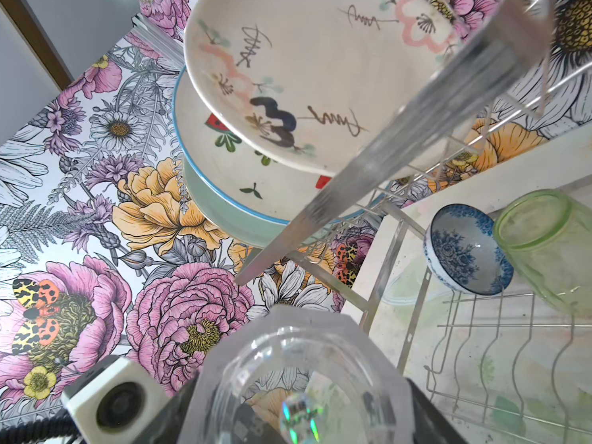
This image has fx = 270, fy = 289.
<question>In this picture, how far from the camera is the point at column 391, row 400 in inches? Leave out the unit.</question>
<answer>2.9</answer>
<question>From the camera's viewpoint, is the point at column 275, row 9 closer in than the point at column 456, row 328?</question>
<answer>Yes</answer>
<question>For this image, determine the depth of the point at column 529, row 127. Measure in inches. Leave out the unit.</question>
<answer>19.9</answer>
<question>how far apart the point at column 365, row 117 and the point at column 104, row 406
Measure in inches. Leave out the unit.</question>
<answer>8.4</answer>
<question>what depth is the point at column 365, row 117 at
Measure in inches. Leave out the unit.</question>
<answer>7.2</answer>
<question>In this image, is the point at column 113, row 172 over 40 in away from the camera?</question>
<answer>No</answer>
